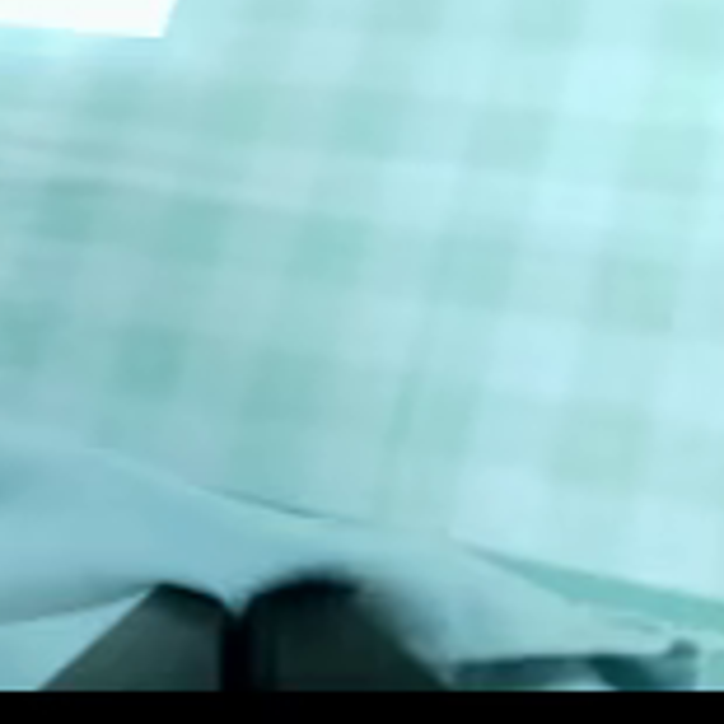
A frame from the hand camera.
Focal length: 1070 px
### Can you tell how far the spot at pixel (x=72, y=128) is from the camera, in cm? Number only.
64.2

### Is the spot at pixel (x=628, y=49) more remote from the camera than the spot at pixel (x=628, y=581)? Reply YES or NO.
YES

### Find the distance between the spot at pixel (x=576, y=343) and the camera. (Unit: cm) Number only.
55.0

### depth of the spot at pixel (x=600, y=151)
(Unit: cm) Number only.
58.9

